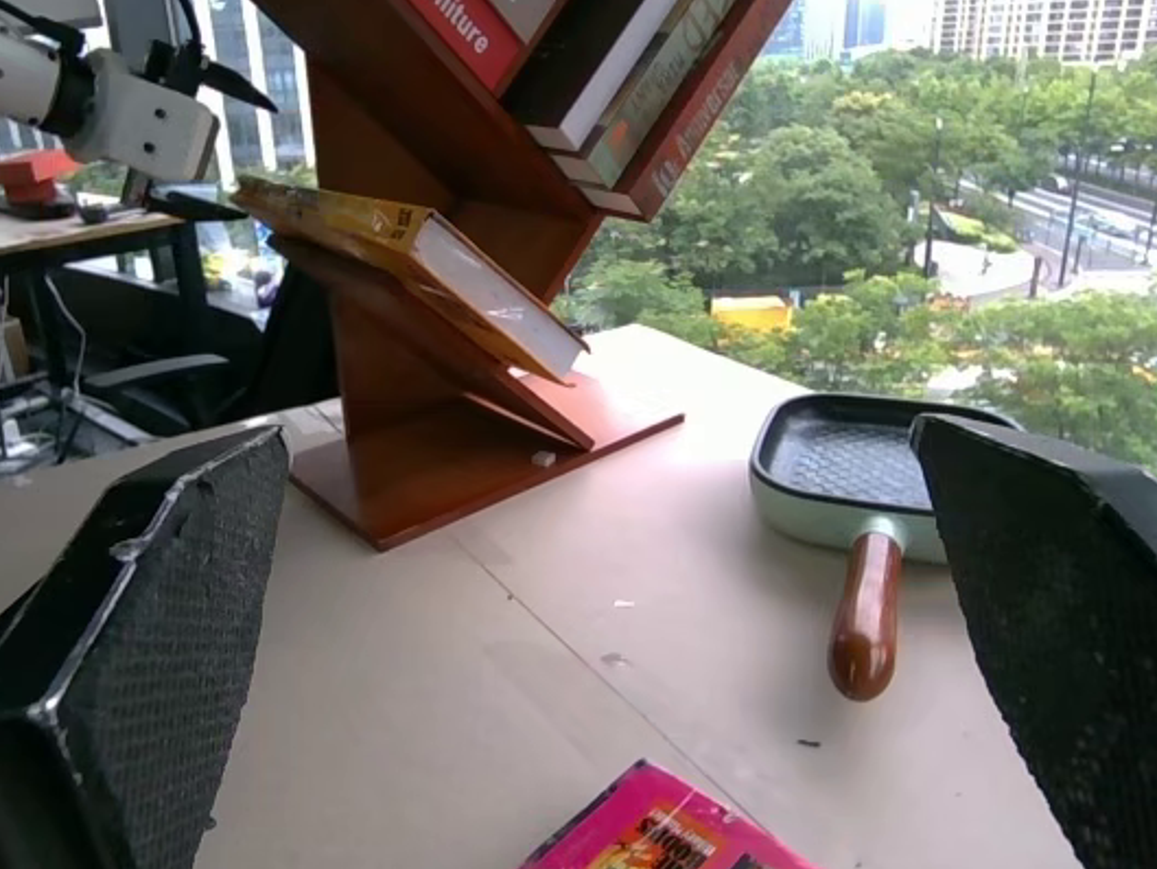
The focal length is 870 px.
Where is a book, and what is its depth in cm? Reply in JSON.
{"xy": [410, 257], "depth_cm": 43.0}
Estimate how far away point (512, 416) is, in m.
0.669
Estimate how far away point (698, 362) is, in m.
0.763
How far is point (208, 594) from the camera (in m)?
0.078
